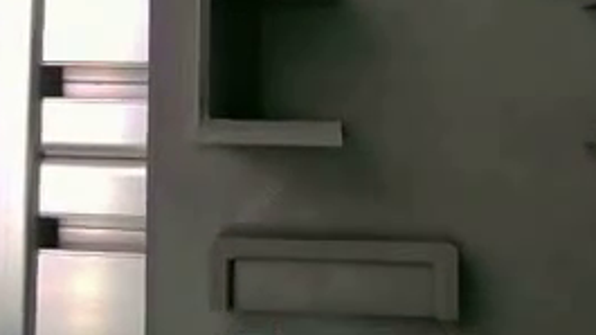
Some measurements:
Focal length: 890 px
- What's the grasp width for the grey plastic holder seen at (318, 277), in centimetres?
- About 1.8 cm
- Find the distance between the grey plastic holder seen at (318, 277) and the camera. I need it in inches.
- About 8.2 in
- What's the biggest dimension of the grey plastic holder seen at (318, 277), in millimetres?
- About 57 mm
